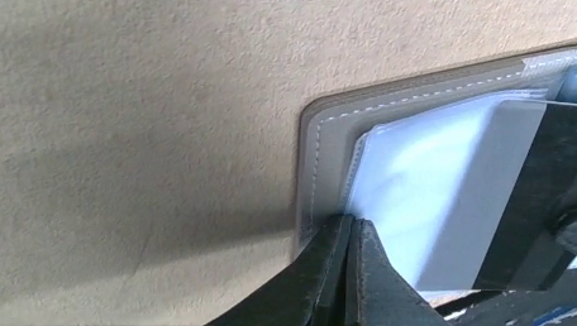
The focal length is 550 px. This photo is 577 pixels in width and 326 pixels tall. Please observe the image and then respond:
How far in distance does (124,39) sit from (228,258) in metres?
0.072

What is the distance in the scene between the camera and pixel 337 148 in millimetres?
127

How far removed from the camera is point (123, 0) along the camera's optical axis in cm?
8.5

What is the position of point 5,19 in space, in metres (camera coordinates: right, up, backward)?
(-0.039, 0.020, -0.082)

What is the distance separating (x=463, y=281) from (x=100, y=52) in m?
0.142

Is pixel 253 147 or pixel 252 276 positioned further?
pixel 252 276

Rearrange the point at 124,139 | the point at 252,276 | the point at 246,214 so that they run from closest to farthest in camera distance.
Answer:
the point at 124,139, the point at 246,214, the point at 252,276

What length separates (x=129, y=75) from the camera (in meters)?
0.095

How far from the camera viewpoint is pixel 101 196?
4.46 inches

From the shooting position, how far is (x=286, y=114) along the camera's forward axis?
115 mm

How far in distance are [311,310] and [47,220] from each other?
5.7 cm

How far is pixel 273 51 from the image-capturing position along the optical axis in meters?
0.102

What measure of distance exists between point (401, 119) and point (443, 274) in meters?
0.076

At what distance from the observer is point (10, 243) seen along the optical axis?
11.4 centimetres

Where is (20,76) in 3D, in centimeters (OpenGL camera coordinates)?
(-4.0, 1.3, -8.9)

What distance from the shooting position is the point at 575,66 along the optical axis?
5.39 inches

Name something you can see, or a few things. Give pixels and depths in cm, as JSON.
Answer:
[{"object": "bench", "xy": [86, 20], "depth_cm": 8.6}, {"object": "silver-grey credit card", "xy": [529, 197], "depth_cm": 15.8}, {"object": "open card holder", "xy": [333, 128], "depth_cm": 12.1}]

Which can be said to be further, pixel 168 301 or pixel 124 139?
pixel 168 301
